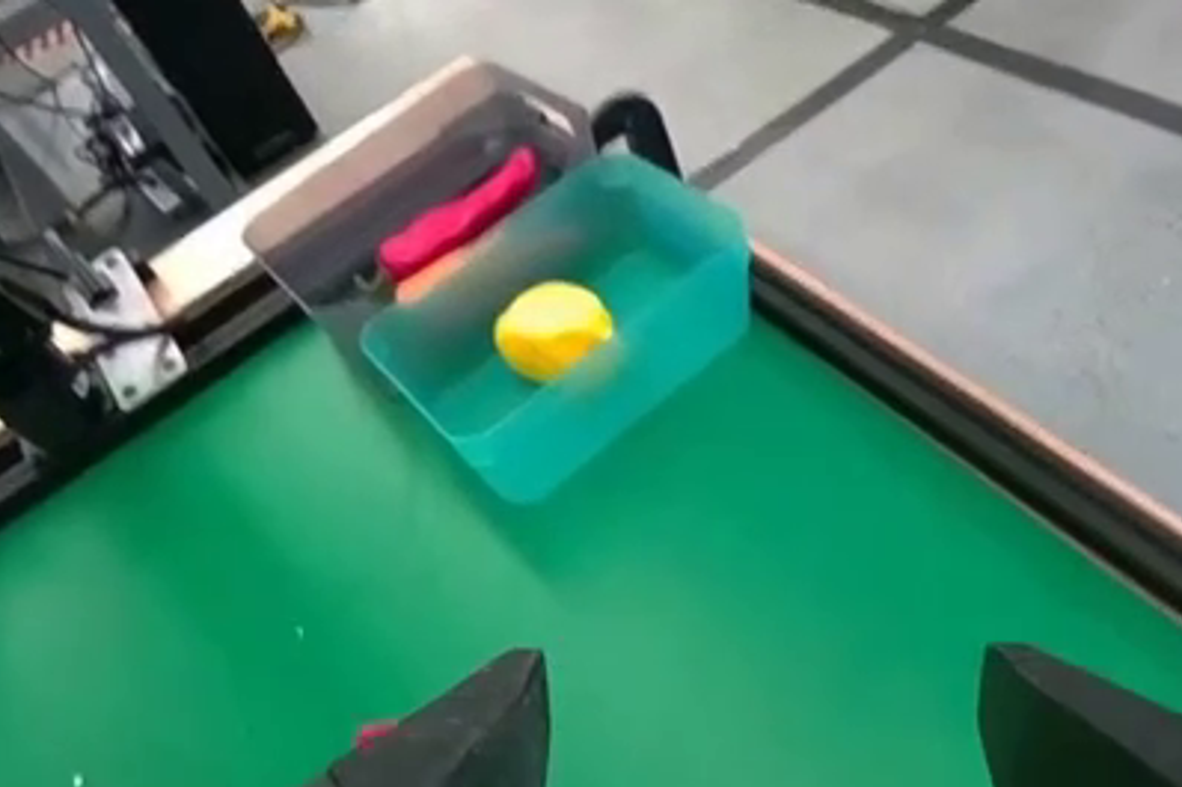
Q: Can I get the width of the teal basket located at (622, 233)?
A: 199 millimeters
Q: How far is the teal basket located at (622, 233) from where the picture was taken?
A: 592 millimeters
